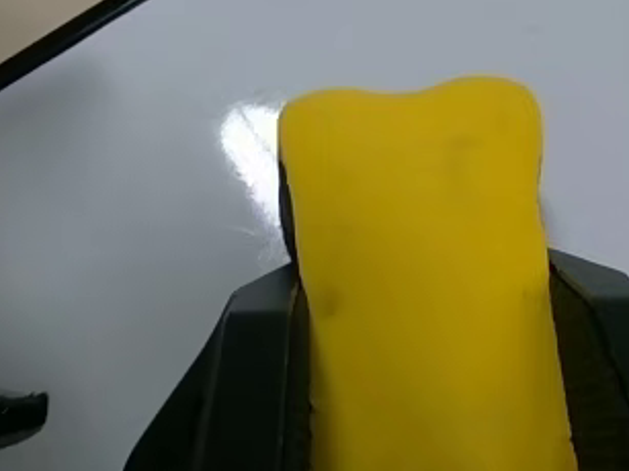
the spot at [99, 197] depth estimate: 12.1 cm
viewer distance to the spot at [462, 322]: 8.8 cm
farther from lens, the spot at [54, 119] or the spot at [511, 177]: the spot at [54, 119]
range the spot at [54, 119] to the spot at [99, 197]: 1.5 cm
